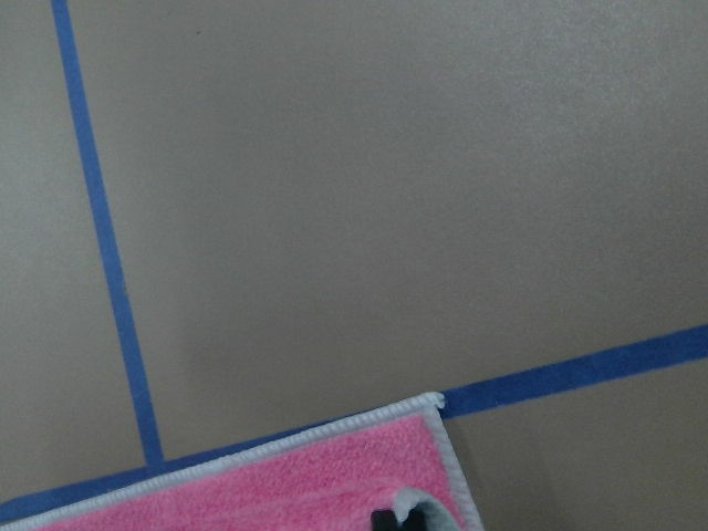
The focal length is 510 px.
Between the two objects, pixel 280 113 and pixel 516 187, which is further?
pixel 280 113

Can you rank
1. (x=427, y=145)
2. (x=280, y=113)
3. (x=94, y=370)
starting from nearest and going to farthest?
(x=427, y=145), (x=280, y=113), (x=94, y=370)

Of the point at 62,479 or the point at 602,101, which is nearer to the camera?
the point at 602,101

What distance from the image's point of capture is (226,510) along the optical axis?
0.698 feet

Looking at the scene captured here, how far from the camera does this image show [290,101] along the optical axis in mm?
221

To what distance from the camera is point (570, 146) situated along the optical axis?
183 mm

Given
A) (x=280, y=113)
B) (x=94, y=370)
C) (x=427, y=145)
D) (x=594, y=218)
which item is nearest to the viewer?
(x=594, y=218)

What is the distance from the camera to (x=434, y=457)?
0.617 ft

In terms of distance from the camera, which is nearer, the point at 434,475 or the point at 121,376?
the point at 434,475

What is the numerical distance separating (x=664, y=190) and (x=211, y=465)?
204 millimetres

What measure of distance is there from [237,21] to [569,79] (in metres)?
0.147

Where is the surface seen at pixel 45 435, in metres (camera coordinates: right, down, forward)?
(-0.151, 0.084, 0.249)

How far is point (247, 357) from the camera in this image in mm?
217

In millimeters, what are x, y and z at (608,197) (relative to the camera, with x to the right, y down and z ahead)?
(89, -23, 177)

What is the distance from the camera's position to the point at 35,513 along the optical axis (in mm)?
247

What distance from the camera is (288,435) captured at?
209 millimetres

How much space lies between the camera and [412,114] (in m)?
0.203

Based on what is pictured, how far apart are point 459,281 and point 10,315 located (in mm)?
230

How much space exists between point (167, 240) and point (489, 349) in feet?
0.493

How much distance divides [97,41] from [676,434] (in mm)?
305

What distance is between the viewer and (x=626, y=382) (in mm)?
171

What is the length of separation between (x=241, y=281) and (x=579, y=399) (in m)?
0.140

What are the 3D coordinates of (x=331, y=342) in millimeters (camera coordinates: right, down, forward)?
(-9, 32, 206)
